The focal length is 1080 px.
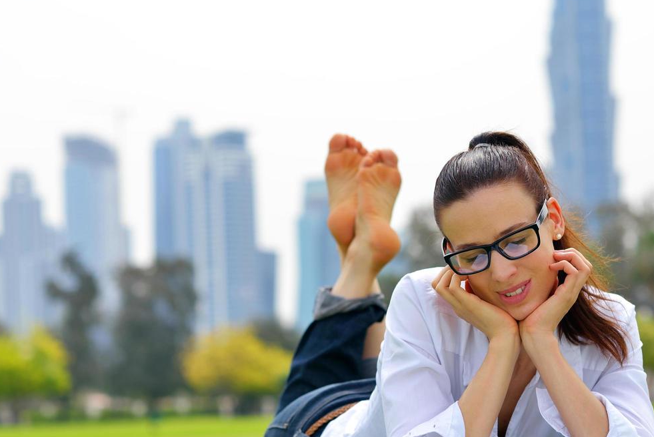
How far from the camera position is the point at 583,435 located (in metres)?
2.82

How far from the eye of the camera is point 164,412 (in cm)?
6123

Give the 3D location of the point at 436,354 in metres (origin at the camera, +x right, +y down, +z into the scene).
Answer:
(0.30, 0.38, 3.02)

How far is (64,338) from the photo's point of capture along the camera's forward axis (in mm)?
66892

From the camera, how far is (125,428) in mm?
36256

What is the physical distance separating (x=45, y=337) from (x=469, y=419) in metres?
58.4

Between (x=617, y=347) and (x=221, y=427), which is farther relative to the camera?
(x=221, y=427)

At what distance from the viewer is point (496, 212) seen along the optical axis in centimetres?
279

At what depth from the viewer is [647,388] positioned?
10.0 ft

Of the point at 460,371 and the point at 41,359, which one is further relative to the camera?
the point at 41,359

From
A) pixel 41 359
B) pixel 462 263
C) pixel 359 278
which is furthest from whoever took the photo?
pixel 41 359

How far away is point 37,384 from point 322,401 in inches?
2167

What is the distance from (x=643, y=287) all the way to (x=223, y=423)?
77.6 feet

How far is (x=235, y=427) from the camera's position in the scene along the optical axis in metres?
32.3

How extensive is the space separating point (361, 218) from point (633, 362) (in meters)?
1.90

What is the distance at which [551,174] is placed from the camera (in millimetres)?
3417

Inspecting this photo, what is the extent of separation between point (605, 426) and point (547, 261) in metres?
0.45

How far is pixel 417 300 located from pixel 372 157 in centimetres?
208

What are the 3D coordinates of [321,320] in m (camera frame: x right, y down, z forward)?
(-0.02, 0.40, 4.23)

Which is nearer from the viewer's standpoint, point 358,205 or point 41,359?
point 358,205

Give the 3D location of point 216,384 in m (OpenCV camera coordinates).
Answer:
(-6.34, 9.52, 61.54)

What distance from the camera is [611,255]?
12.3 feet

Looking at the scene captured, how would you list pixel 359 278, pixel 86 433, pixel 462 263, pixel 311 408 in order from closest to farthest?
pixel 462 263 < pixel 311 408 < pixel 359 278 < pixel 86 433
